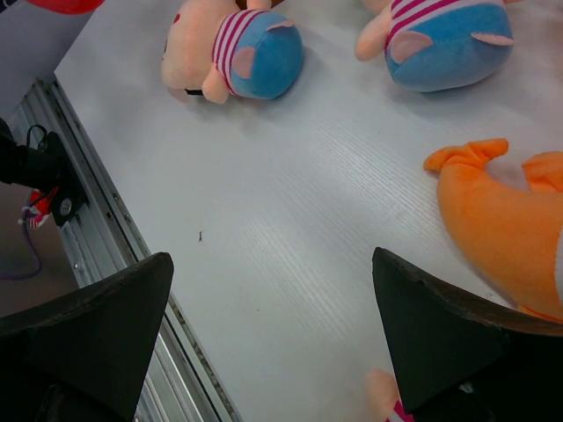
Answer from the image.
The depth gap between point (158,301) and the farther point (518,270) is 0.069 m.
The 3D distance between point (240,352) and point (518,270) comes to 0.252 m.
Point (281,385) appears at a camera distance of 0.316 m.
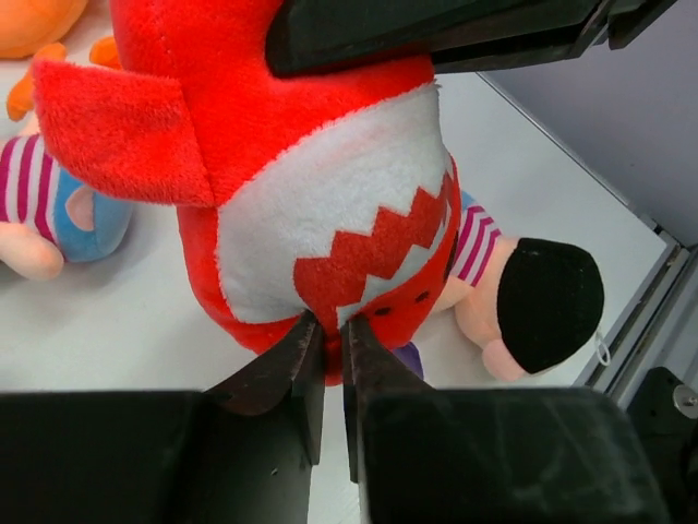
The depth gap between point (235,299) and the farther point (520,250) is 0.185 m.
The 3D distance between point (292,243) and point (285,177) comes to 0.018 m.
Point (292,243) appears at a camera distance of 0.118 m.
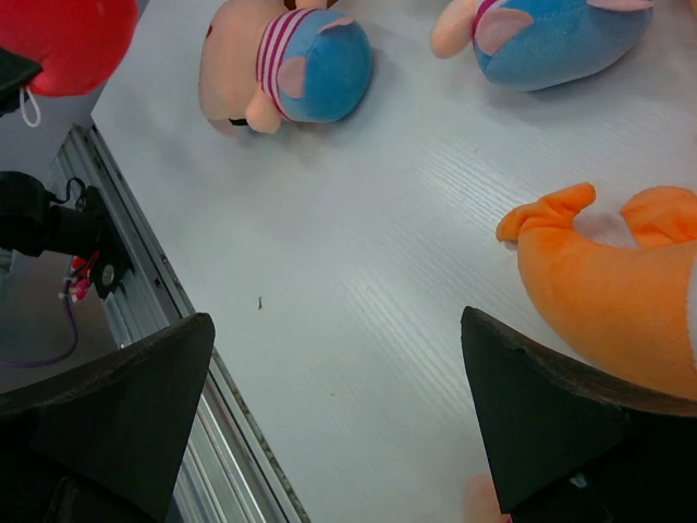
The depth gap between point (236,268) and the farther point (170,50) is 0.175 m.
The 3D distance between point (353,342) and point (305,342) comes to 0.049 m.
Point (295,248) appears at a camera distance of 0.385 m.
